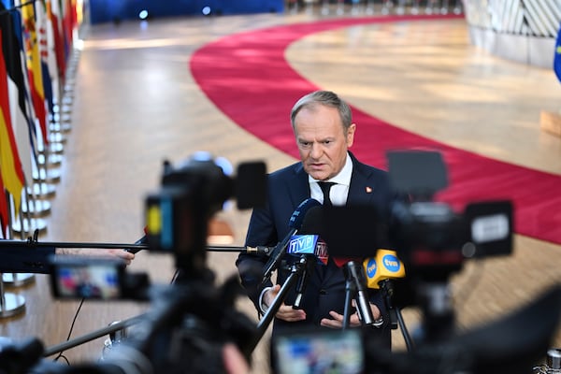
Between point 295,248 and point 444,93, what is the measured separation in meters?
18.7

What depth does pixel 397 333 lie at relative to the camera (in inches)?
345

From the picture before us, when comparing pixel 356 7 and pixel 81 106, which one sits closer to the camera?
pixel 81 106

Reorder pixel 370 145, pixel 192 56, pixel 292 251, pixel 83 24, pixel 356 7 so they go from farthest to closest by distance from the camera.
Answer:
pixel 356 7
pixel 83 24
pixel 192 56
pixel 370 145
pixel 292 251

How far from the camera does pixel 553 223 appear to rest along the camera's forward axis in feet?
40.5

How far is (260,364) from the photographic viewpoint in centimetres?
768

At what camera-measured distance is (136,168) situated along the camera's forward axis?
15.5 metres

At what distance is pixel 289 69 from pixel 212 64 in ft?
5.87

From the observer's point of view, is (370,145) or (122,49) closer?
(370,145)

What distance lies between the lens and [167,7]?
42001mm

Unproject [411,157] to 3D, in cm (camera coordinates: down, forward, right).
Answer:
(-5, 271, 20)

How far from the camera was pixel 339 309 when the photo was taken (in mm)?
5403

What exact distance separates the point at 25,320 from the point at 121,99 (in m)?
13.1

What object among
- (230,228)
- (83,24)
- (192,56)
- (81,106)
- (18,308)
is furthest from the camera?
(83,24)

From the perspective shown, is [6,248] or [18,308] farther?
[18,308]

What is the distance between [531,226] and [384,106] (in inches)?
361

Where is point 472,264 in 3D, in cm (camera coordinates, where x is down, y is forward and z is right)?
(49, 1114, 123)

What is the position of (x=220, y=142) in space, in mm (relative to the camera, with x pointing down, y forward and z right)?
(-445, 17432, -604)

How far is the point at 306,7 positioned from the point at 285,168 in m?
42.2

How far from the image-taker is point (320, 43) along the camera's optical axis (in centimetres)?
3343

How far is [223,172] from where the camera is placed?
2863 millimetres

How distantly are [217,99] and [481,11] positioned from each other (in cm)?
1120

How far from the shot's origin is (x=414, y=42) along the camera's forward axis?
34.2m
